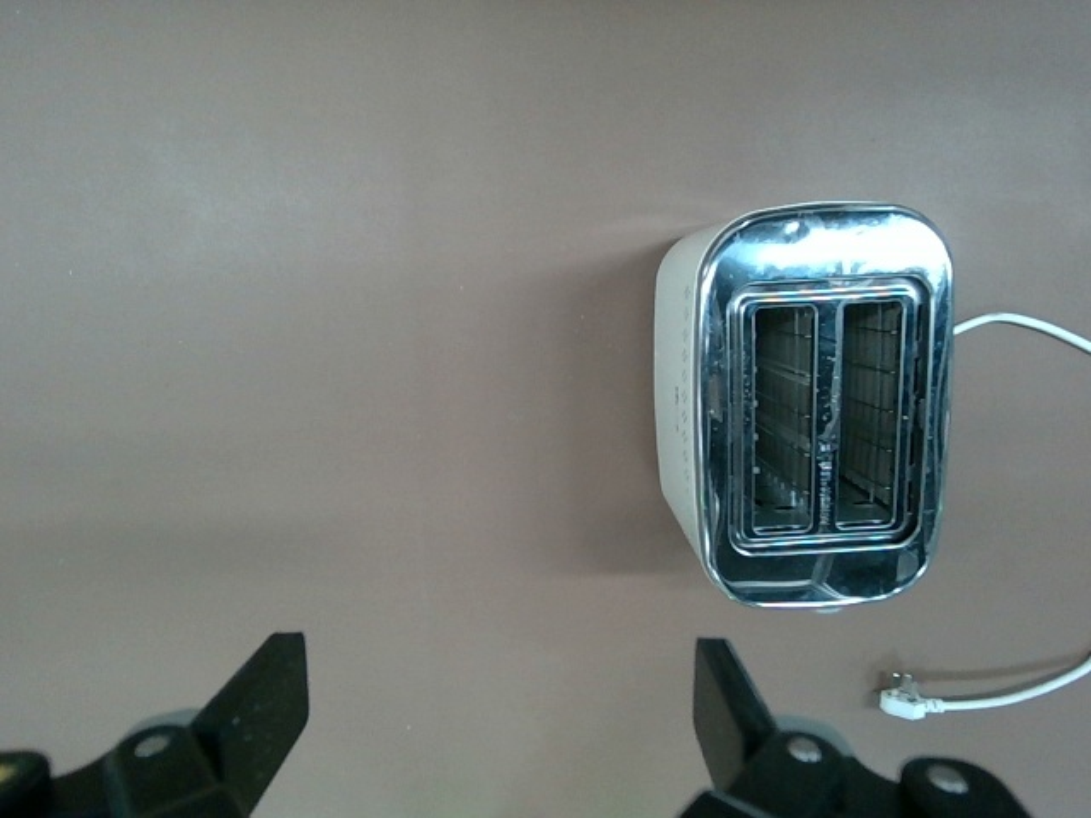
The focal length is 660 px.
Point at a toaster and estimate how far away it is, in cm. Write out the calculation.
Location: (819, 411)
Edges: (803, 205), (803, 605)
Span in pixels = 605 - 205 = 400 px
Real span: about 24.5 cm
Depth = focal length * real span / span in pixels = 660 * 24.5 / 400 = 40.4 cm
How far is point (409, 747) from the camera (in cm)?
63.2
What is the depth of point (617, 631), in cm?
61.3
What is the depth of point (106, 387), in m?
0.56
